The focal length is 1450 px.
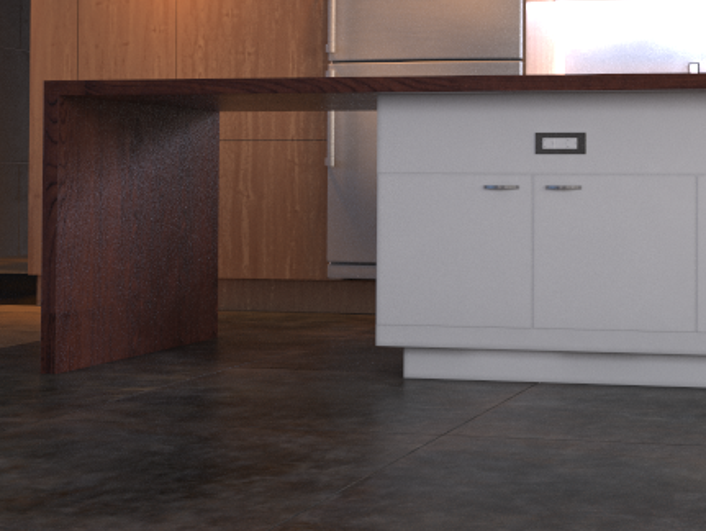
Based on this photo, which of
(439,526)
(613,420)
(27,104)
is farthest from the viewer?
(27,104)

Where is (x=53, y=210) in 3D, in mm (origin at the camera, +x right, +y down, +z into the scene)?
(-965, -187, 4990)

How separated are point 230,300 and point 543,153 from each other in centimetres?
311

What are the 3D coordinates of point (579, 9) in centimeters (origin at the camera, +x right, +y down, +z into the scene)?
(115, -132, 733)

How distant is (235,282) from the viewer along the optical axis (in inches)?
288

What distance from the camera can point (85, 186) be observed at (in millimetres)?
5139

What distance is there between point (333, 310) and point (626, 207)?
9.52 ft

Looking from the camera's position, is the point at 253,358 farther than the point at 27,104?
No

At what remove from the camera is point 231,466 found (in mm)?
3363

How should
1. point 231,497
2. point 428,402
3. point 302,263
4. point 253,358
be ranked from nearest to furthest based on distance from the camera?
1. point 231,497
2. point 428,402
3. point 253,358
4. point 302,263

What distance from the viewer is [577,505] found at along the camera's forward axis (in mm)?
2858

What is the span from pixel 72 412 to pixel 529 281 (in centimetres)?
138

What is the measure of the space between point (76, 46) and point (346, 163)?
1559mm

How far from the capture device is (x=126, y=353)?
5.43 meters

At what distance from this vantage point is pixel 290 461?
340cm

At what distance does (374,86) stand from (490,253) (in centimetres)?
64

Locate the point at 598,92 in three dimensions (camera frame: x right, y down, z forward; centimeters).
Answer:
(75, -53, 441)

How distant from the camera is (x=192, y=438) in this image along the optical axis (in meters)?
3.73

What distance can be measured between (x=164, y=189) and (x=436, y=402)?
1.82 m

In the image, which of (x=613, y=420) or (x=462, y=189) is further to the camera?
(x=462, y=189)

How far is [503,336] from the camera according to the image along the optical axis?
4575 mm

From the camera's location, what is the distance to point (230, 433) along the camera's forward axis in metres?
3.79
